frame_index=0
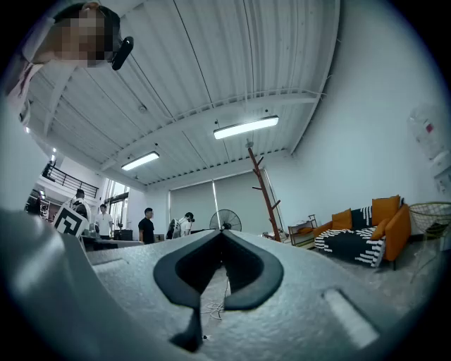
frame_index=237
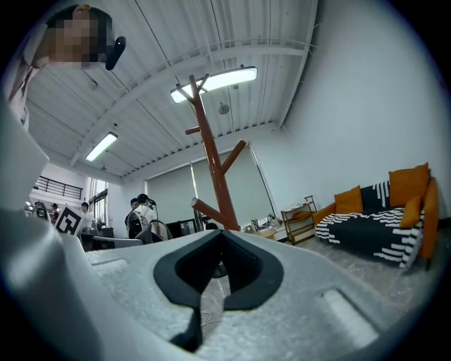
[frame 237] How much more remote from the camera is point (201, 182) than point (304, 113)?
Approximately 1.15 m

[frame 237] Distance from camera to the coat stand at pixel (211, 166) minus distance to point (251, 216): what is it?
Approximately -2.11 m

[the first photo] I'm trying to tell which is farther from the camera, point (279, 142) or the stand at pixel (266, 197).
Point (279, 142)

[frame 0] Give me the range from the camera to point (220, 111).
Approximately 1.59 m

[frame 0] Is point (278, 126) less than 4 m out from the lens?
Yes

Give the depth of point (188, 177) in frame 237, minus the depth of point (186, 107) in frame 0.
1.36 m

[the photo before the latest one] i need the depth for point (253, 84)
Approximately 1.34 m

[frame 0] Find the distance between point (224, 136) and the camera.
Approximately 1.81 m

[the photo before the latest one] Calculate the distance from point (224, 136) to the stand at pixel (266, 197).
Approximately 1.39 m

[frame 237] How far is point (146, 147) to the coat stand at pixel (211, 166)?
Approximately 2.86 m

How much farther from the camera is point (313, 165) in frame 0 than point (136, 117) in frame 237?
0.79 m

